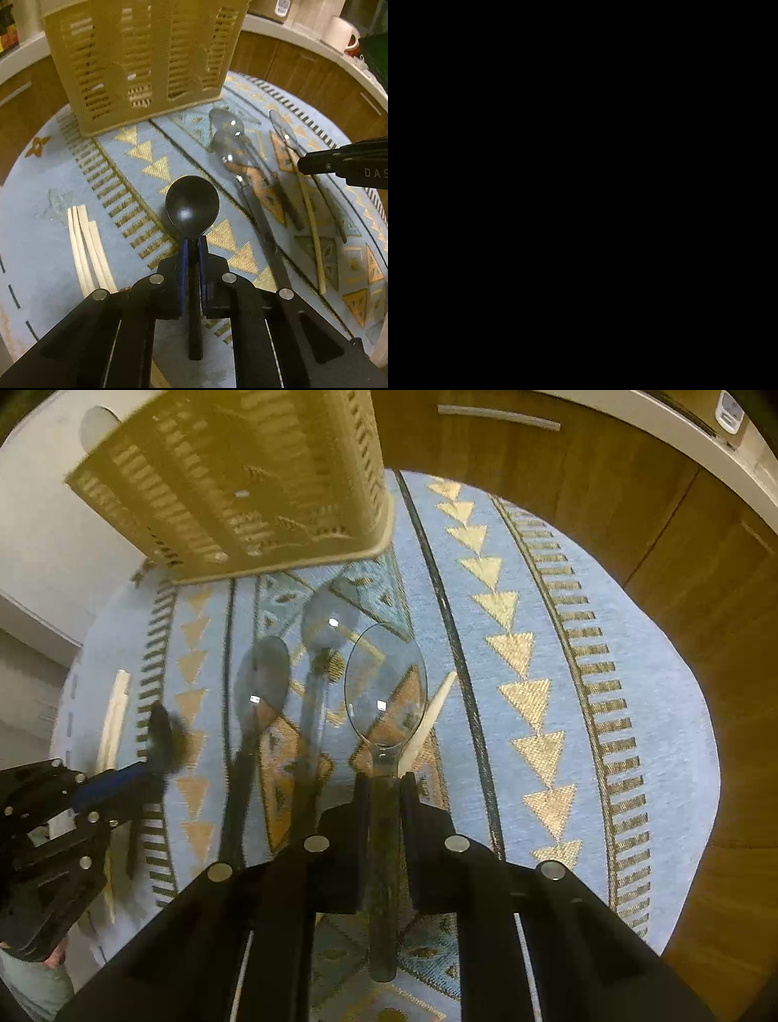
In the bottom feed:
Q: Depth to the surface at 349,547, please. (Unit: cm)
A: 16.8 cm
